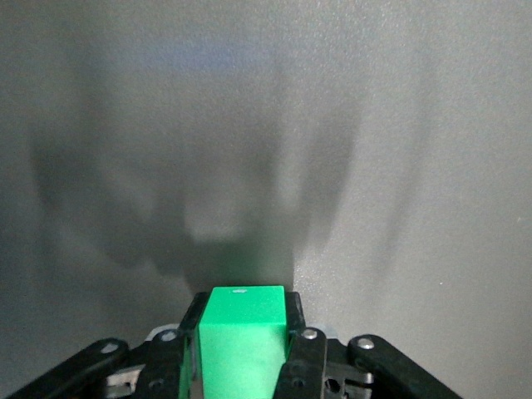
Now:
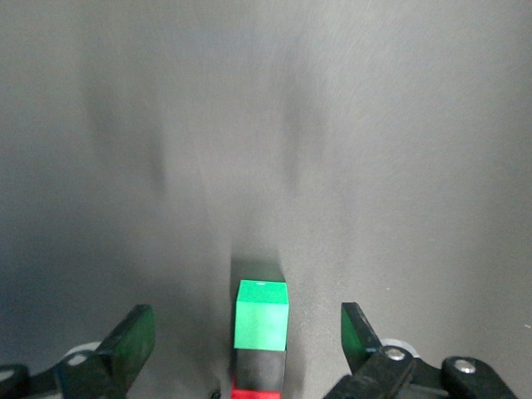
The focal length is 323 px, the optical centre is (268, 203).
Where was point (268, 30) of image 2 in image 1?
out of view
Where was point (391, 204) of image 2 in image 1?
[480, 155]
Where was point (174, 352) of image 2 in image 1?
hidden
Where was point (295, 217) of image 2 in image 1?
[329, 160]
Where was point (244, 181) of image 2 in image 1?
[253, 88]
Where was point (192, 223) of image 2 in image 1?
[155, 153]
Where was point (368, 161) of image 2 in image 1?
[464, 79]
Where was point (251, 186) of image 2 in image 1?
[263, 99]
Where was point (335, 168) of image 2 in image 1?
[408, 83]
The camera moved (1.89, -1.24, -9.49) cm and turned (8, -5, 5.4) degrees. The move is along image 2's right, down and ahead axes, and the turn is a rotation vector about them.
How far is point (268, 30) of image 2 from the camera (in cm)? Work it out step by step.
Same point in image 1: out of view, so can't triangulate
Estimated depth: about 21.2 cm
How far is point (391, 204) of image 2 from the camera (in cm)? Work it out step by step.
Same point in image 1: (480, 155)
Lens distortion: small
Without the rotation = (480, 155) rotated by (-8, 5, -5.4) degrees = (515, 177)
Parallax in x = 515 - 391 = 124 px
Pixels from centre = 515 - 268 = 247 px
Depth = (focal length * move right - pixels from centre * move ahead) / parallax = (323 * 1.89 - 247 * (-9.49)) / 124 = (610.47 - (-2344.03)) / 124 = 2954.5 / 124 = 23.8 cm
